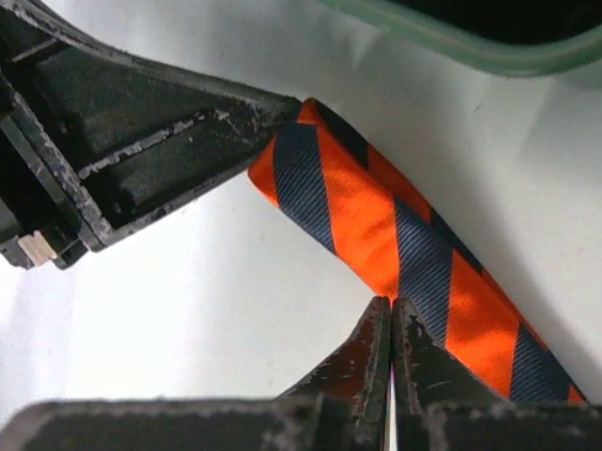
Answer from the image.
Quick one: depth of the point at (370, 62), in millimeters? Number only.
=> 203
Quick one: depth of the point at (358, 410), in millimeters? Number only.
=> 72
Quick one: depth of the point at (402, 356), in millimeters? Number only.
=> 96
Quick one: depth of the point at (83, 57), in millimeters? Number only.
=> 185
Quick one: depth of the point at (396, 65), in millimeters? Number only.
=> 196
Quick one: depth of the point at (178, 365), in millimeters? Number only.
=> 291
